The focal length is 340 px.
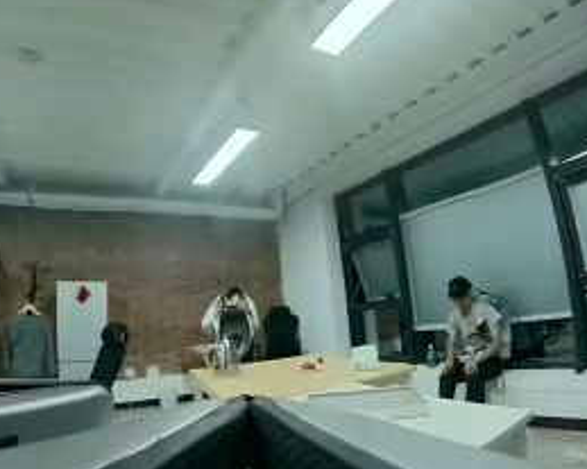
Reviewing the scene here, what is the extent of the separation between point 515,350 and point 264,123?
303.1 cm

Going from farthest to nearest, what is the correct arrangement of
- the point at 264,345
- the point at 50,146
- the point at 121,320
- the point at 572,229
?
the point at 264,345 > the point at 121,320 > the point at 50,146 > the point at 572,229

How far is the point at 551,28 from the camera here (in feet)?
6.58

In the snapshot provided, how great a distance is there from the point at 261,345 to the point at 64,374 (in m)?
2.54

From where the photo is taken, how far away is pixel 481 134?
297.0cm

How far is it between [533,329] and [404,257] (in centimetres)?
147.6

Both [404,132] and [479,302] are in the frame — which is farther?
[404,132]

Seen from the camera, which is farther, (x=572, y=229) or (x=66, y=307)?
(x=66, y=307)

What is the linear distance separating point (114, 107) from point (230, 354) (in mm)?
2200

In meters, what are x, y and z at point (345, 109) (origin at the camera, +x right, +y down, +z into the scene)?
(0.502, -1.171, 3.126)

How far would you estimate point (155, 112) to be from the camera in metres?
2.70

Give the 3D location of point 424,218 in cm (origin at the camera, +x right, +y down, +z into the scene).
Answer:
(136.7, -16.4, 348.5)

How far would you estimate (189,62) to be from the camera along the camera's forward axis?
2191 millimetres

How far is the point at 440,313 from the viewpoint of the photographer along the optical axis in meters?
3.26

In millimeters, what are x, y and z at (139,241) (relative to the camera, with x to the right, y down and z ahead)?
(-1945, 86, 4062)

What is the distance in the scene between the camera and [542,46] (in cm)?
208.8

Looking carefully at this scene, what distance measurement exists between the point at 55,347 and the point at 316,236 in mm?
3330

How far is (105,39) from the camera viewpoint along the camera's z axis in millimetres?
1826

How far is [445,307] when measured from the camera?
10.609 ft

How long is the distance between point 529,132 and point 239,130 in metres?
2.45

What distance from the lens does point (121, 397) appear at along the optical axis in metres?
3.43

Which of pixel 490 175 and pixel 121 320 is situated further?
pixel 121 320

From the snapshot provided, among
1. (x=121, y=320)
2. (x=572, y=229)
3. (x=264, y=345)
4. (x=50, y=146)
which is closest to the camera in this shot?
(x=572, y=229)
